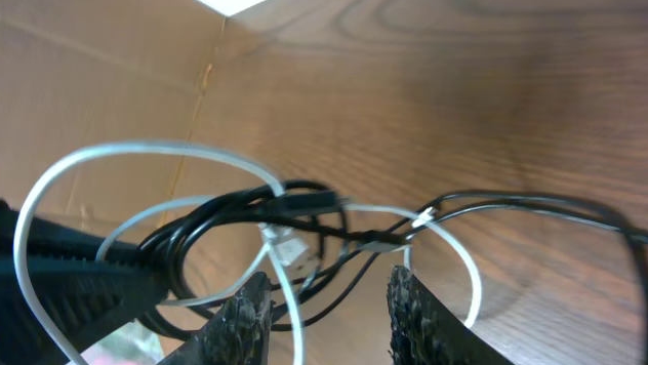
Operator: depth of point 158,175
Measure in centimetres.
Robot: 86.8 centimetres.
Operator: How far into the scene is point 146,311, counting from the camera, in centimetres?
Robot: 13.8 centimetres.
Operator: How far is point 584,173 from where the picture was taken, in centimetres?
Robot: 22.3 centimetres.
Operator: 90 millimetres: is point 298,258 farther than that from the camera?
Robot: Yep.
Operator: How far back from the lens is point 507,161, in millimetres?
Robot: 263 millimetres.
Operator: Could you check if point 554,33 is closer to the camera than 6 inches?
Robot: Nope.
